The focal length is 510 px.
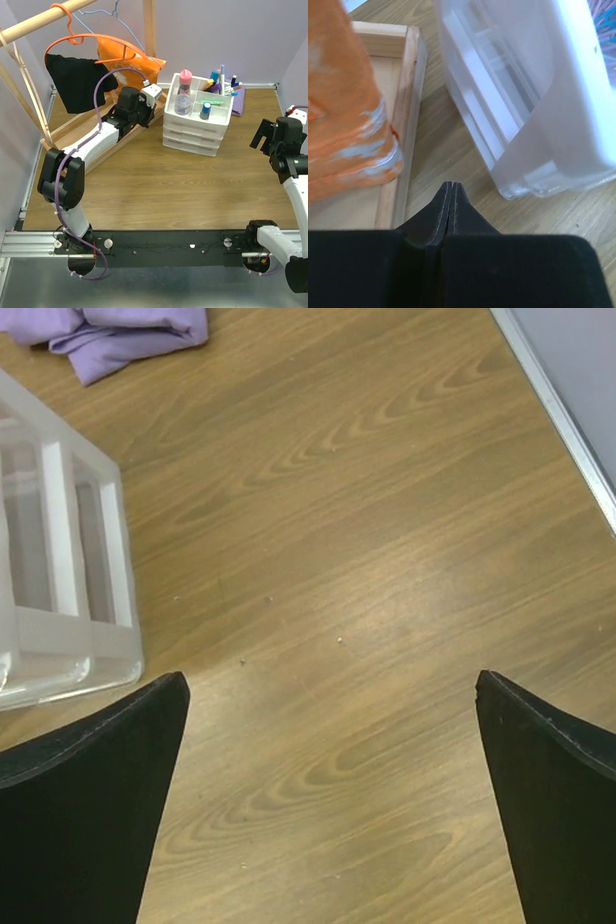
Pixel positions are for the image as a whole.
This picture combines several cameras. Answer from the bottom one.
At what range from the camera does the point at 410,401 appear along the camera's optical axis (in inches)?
14.66

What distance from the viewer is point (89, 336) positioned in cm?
38.9

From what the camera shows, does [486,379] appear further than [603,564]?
Yes

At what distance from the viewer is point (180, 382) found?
39.7 cm

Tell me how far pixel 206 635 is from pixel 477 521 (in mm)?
211

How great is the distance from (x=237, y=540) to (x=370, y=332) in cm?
19.0

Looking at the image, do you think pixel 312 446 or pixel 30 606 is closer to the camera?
pixel 30 606

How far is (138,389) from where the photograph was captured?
0.401 metres

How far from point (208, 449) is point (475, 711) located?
274 millimetres

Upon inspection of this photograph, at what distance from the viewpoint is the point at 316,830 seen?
34.4 cm

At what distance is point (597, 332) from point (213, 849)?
1.481 feet

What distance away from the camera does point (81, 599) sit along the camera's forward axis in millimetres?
305

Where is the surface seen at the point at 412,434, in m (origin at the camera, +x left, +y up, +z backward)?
(-0.078, 0.135, -0.369)

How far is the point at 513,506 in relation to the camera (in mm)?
353

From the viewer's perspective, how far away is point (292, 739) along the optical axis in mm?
354

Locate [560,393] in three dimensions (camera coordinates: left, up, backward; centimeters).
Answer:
(-20.1, 17.8, -38.5)
